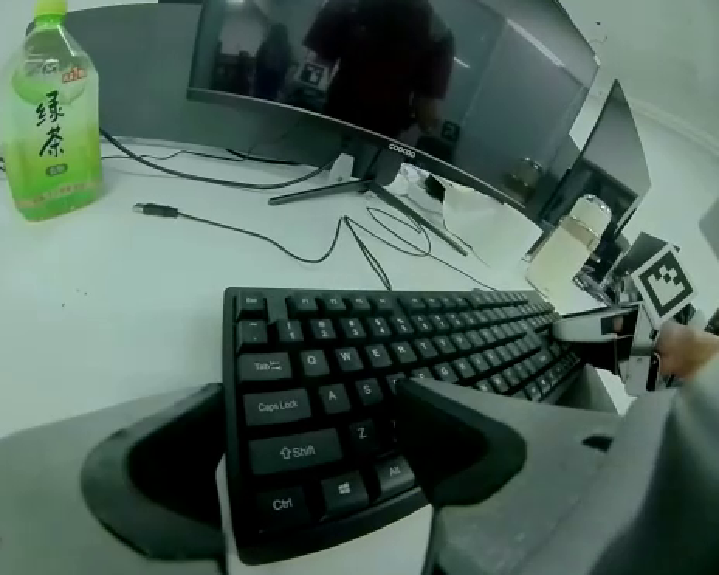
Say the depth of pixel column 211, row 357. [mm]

118 millimetres

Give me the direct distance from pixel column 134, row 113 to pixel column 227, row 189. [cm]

27.3 centimetres

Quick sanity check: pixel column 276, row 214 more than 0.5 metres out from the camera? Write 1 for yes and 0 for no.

0

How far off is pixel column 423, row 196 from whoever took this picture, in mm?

520 millimetres

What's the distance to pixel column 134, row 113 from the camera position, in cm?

22.1 centimetres

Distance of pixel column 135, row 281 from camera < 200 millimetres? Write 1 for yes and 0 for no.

1

